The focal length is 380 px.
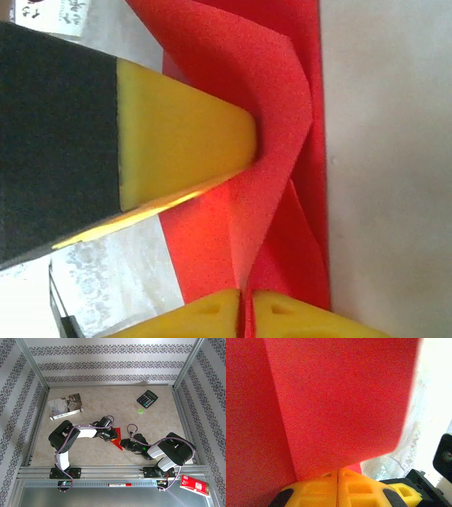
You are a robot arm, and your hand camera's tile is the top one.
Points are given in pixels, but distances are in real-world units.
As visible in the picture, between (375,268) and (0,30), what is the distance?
0.329 feet

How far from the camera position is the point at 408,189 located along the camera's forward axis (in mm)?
67

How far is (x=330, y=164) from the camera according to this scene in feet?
0.277

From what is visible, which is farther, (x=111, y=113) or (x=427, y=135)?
(x=111, y=113)

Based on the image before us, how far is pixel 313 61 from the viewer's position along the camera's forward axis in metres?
0.085

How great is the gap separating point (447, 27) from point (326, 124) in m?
0.032

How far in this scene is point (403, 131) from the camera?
6.8 cm

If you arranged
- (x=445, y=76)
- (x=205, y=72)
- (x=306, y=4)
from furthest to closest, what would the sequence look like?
(x=205, y=72) > (x=306, y=4) > (x=445, y=76)

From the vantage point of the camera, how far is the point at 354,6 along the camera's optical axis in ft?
0.249

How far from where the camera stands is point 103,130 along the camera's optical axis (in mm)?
87

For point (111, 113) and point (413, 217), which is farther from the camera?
point (111, 113)

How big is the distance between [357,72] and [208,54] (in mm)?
49

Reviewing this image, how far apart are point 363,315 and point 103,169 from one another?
0.066 m

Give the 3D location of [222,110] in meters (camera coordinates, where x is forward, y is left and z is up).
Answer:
(0.097, 0.001, 0.015)

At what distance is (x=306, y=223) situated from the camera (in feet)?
0.291

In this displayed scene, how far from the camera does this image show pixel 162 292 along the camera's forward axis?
0.184 metres

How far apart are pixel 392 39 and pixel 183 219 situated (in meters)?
0.090

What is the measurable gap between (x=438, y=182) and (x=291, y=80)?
42 mm

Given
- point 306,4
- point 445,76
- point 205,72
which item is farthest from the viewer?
point 205,72

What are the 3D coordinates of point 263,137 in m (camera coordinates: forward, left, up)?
(0.101, -0.010, 0.008)

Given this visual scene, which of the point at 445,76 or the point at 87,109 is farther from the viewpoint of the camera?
the point at 87,109

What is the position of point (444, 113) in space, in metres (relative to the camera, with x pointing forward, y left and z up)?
(0.061, -0.037, 0.009)

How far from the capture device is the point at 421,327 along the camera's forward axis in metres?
0.066
